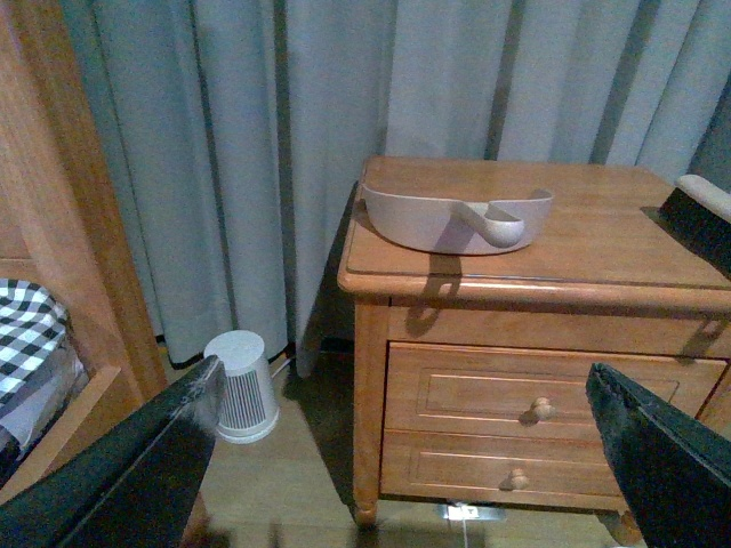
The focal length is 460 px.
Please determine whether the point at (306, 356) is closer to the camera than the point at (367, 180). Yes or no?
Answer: no
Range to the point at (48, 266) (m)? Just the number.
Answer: 0.427
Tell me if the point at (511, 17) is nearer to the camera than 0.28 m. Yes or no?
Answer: no
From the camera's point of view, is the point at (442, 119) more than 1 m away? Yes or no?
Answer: no
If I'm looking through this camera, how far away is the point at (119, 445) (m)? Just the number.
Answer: 0.073
